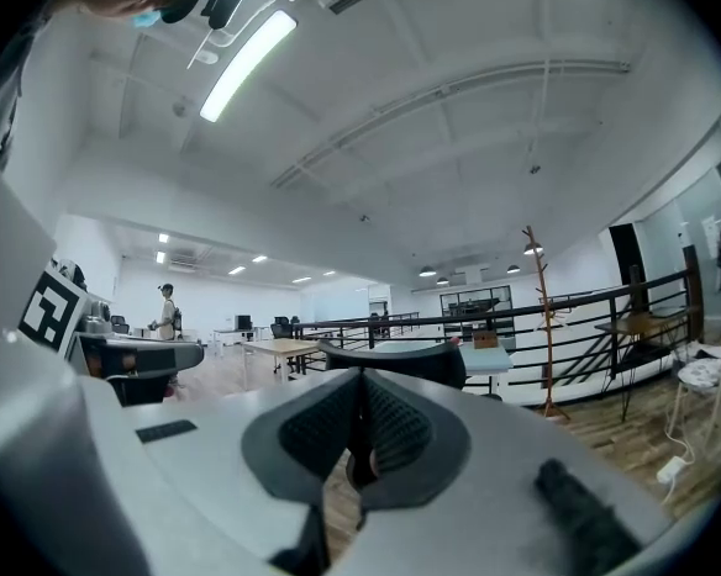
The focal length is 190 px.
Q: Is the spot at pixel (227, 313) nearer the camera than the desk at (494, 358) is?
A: no
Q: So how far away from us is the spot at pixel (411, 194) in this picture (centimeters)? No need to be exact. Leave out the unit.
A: 397
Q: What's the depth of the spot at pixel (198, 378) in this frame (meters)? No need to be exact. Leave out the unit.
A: 3.00
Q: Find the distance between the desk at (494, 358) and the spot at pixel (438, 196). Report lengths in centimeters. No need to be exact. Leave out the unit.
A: 409
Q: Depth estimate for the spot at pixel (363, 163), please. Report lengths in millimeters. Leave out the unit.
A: 2965
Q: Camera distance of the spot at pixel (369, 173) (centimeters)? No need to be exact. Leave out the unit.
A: 323
